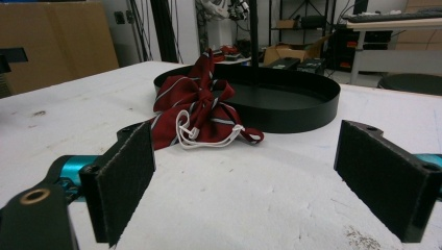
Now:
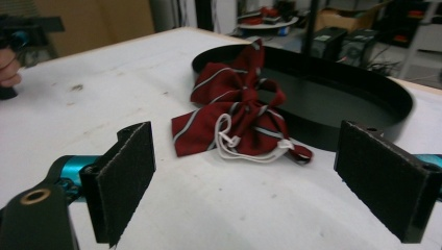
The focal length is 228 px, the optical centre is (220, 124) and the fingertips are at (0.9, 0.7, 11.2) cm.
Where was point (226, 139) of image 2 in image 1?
[186, 131]
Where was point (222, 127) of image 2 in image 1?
[182, 122]
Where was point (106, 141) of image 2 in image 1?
[72, 150]
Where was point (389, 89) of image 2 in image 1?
[325, 85]
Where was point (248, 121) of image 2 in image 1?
[204, 113]
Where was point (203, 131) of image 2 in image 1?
[166, 130]
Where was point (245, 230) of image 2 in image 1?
[206, 198]
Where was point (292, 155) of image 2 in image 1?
[245, 138]
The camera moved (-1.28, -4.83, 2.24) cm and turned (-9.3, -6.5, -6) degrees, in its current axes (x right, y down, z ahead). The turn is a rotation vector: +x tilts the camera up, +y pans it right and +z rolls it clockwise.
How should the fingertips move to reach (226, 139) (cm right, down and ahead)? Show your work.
In image 1: (186, 131)
Lens distortion: small
With the camera's turn undone = (186, 131) rotated by (9.3, 6.5, 6) degrees = (213, 92)
Parallax in y = 92 - 139 = -47 px
Pixels from centre = 92 - 124 = -32 px
Depth = (focal length × move down - pixels from centre × move ahead) / parallax = (228 × (-4.83) - (-32) × 2.24) / (-47) = (-1101.24 - (-71.68)) / (-47) = -1029.56 / (-47) = 21.9 cm
Right of the camera = (x - centre x) × depth / focal length = (226 - 220) × 21.9 / 228 = 0.6 cm
Down from the camera = (y - centre y) × depth / focal length = (139 - 124) × 21.9 / 228 = 1.4 cm
Offset = (right, down, depth) - fingertips = (0.6, 1.4, 21.9) - (0.9, 0.7, 11.2) = (-0.3, 0.7, 10.7) cm
Between the fingers? no
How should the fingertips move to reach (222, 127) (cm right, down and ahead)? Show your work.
In image 1: (182, 122)
Lens distortion: small
With the camera's turn undone = (182, 122) rotated by (9.3, 6.5, 6) degrees = (210, 82)
Parallax in y = 82 - 127 = -45 px
Pixels from centre = 82 - 124 = -42 px
Depth = (focal length × move down - pixels from centre × move ahead) / parallax = (228 × (-4.83) - (-42) × 2.24) / (-45) = (-1101.24 - (-94.08)) / (-45) = -1007.16 / (-45) = 22.4 cm
Right of the camera = (x - centre x) × depth / focal length = (222 - 220) × 22.4 / 228 = 0.2 cm
Down from the camera = (y - centre y) × depth / focal length = (127 - 124) × 22.4 / 228 = 0.3 cm
Offset = (right, down, depth) - fingertips = (0.2, 0.3, 22.4) - (0.9, 0.7, 11.2) = (-0.7, -0.4, 11.2) cm
Between the fingers? no
